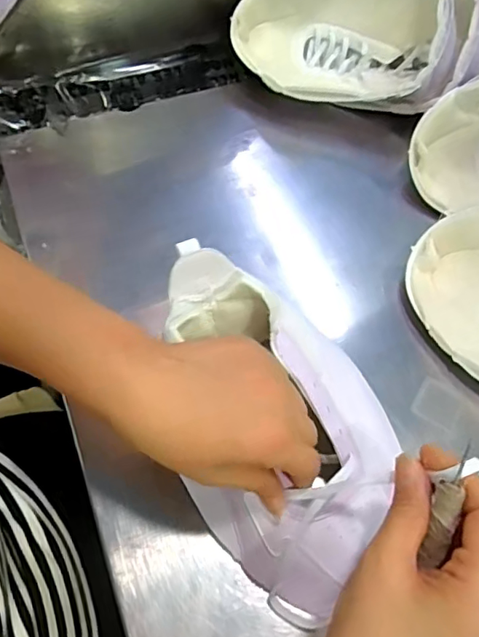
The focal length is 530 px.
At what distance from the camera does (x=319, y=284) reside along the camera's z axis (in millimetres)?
460

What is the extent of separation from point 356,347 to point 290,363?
0.355ft

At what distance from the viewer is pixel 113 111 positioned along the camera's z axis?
56.3 cm

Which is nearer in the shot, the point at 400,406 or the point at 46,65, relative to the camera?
the point at 400,406

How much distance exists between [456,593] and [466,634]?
0.015 metres

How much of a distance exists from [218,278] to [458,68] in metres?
0.358

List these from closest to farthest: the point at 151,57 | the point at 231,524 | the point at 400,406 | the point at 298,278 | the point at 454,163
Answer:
1. the point at 231,524
2. the point at 400,406
3. the point at 298,278
4. the point at 454,163
5. the point at 151,57

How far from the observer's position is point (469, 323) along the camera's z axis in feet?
1.396

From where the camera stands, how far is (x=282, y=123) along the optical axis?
0.575 m

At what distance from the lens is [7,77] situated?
0.547 m

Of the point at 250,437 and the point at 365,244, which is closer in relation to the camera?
the point at 250,437

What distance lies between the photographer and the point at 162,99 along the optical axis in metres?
0.576

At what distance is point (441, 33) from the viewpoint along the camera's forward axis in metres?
0.517

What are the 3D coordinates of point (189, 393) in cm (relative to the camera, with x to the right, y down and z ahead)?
(-2.5, 3.8, 27.2)

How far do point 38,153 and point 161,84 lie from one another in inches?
6.06

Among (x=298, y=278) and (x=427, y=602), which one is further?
(x=298, y=278)

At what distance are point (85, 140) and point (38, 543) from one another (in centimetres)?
37.7

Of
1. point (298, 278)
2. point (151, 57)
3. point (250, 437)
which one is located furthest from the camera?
point (151, 57)

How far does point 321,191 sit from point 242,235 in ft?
0.352

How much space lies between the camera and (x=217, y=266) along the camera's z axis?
0.380 m

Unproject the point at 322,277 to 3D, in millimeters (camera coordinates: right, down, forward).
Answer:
(73, -36, 464)

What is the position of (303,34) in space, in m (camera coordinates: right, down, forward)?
(0.071, -0.314, 0.592)

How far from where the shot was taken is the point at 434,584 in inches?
9.00
